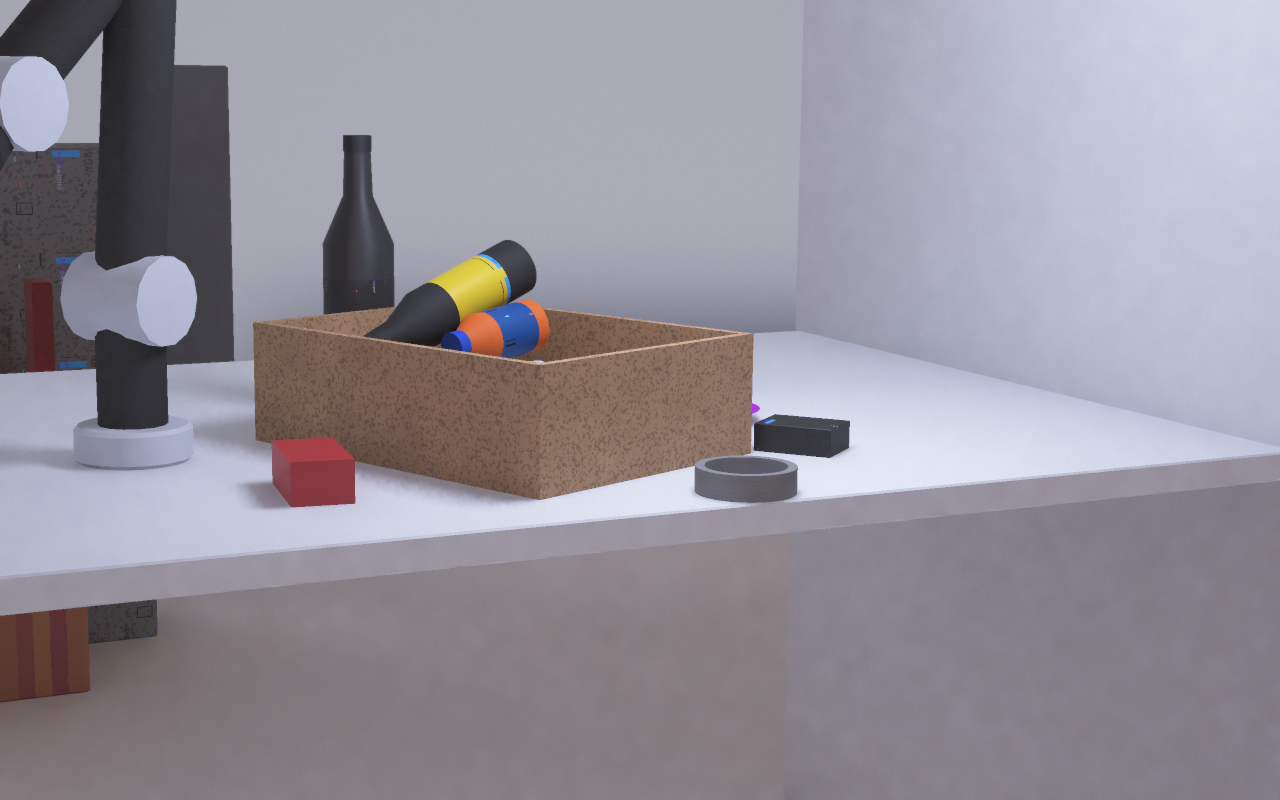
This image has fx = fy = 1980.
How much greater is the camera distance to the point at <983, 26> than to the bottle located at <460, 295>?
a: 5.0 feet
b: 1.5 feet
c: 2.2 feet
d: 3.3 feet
b
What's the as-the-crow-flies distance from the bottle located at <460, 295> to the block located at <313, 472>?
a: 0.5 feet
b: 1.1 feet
b
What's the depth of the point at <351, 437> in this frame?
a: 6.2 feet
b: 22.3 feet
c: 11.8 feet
a
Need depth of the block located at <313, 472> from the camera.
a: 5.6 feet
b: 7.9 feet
a
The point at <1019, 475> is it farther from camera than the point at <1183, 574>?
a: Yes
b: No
b
